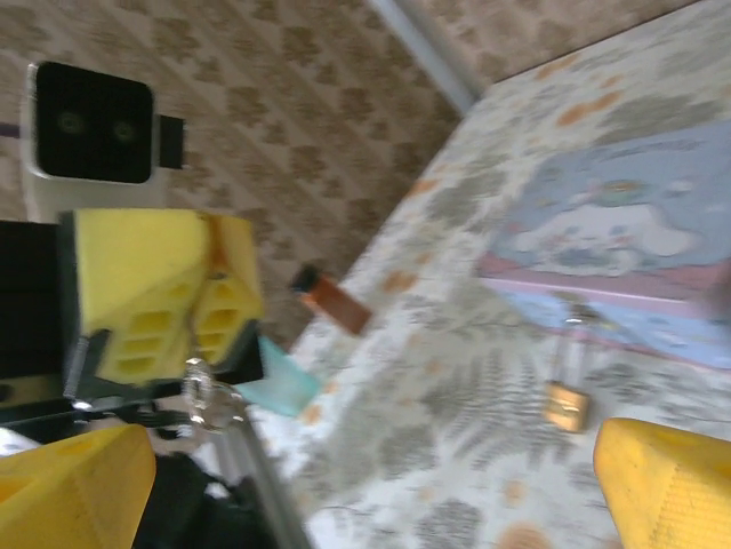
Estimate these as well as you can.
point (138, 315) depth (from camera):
11.4 cm
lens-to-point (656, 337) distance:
26.2 cm
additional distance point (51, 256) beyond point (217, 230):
4.0 cm
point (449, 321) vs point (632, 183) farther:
point (449, 321)
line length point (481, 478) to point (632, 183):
22.6 cm
